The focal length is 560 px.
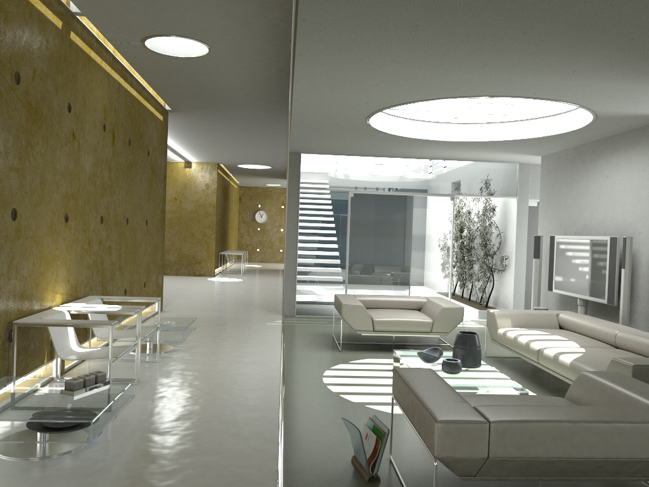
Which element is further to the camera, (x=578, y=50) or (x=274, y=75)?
(x=274, y=75)

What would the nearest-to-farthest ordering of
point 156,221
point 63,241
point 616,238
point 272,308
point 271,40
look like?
1. point 63,241
2. point 271,40
3. point 616,238
4. point 156,221
5. point 272,308

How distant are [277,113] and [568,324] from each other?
546 centimetres

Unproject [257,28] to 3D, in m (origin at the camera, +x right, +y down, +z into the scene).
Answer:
(-0.63, -2.03, 5.32)

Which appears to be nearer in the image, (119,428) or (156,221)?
(119,428)

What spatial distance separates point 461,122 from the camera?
7540mm

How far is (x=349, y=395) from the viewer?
4.86 m

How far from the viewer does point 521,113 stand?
23.0 feet

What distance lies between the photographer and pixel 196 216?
16220mm

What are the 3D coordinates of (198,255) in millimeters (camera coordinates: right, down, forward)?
(-3637, 339, 16250)

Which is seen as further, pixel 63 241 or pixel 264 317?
pixel 264 317

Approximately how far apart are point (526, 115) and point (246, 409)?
5102 mm

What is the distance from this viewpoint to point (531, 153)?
8505mm

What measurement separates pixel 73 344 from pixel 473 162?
7032mm

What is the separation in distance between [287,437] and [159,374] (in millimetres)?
2010

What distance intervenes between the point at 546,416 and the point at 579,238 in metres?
5.06

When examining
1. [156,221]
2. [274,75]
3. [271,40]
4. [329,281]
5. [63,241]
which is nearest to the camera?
[63,241]

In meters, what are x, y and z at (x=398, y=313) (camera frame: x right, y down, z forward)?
(0.92, 0.87, 6.96)

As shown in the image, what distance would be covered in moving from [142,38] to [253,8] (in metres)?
1.53

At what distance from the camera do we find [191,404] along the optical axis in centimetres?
444

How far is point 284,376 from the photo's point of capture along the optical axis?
542 cm

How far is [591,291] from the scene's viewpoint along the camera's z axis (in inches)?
266

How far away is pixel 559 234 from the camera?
318 inches
